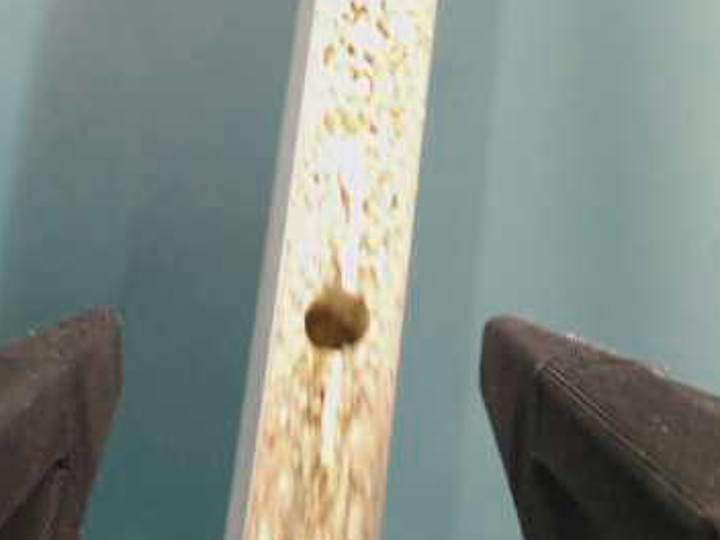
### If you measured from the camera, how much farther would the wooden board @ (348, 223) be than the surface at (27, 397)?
3.5 centimeters

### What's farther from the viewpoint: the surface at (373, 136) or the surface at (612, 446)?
the surface at (373, 136)

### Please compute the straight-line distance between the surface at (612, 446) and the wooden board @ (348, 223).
5.1 centimeters

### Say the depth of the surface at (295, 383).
15.1 centimeters

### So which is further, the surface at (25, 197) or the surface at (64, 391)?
the surface at (25, 197)

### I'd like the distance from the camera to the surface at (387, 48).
16.5 centimeters

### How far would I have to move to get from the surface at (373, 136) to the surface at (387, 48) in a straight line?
1.2 centimeters

